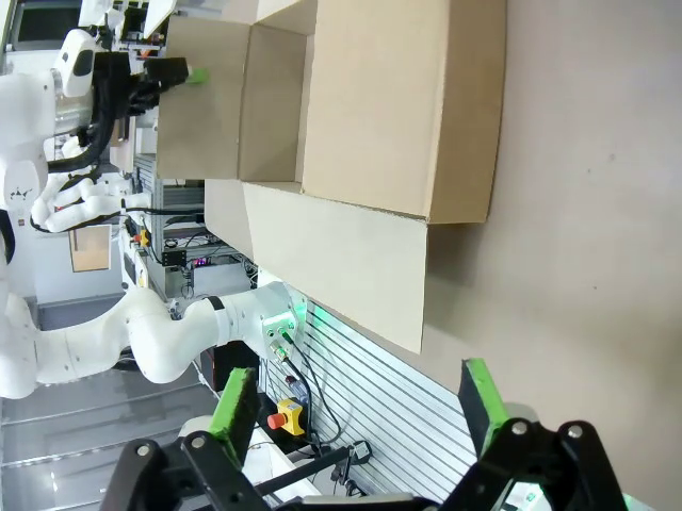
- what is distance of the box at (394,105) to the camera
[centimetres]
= 29.2
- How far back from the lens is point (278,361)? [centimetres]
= 91.3
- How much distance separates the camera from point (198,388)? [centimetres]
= 381.3
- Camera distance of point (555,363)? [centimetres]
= 32.5
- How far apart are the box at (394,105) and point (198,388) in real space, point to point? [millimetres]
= 4128
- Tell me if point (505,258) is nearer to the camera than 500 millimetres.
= Yes
